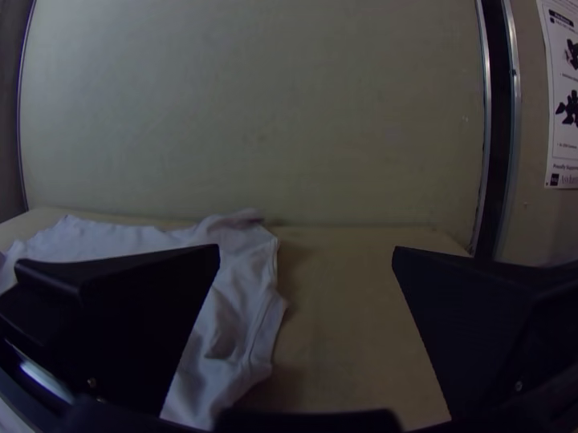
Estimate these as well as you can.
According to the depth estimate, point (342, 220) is 575 mm from the camera.
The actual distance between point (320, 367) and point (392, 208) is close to 410 mm.
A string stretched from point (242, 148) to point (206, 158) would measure 86 mm.
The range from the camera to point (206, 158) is 573 mm.
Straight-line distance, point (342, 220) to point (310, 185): 100 mm.
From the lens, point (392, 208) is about 555 mm away.
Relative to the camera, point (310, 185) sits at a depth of 562 mm.
